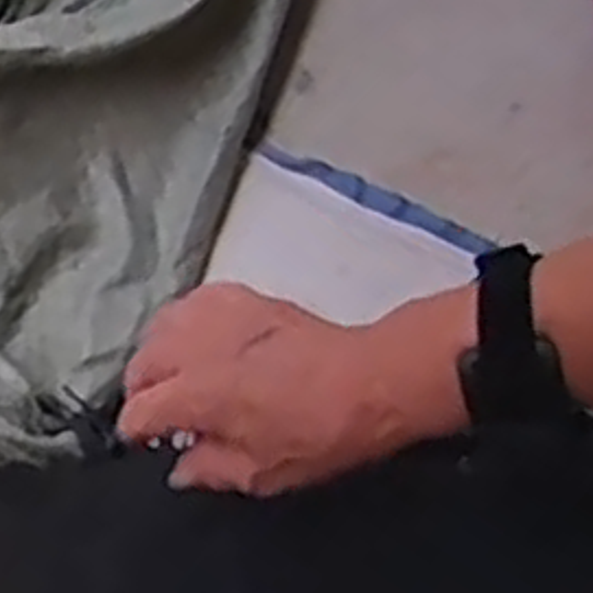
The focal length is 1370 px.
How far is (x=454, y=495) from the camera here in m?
0.55

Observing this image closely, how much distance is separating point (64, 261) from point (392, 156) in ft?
0.94

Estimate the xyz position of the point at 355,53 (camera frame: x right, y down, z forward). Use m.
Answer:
(0.050, -0.204, 1.134)

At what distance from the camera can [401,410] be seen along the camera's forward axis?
0.52 metres

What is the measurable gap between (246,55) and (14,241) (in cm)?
24.8

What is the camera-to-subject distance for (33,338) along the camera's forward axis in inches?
40.22

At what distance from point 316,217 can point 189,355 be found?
0.53m

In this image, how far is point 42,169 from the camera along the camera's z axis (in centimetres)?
101.3

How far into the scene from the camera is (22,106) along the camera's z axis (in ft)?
3.28

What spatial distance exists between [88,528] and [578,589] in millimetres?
232

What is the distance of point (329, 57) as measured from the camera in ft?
3.72

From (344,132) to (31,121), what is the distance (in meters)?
0.26

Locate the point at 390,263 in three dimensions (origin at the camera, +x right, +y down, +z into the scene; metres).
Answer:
(0.073, -0.026, 1.060)

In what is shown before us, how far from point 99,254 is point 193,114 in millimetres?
136

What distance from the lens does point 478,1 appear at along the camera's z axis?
114.6 cm

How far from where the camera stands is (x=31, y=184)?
1.01 m

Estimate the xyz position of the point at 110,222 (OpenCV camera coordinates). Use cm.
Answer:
(-14.2, -5.7, 104.4)

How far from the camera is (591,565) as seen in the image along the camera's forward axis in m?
0.54
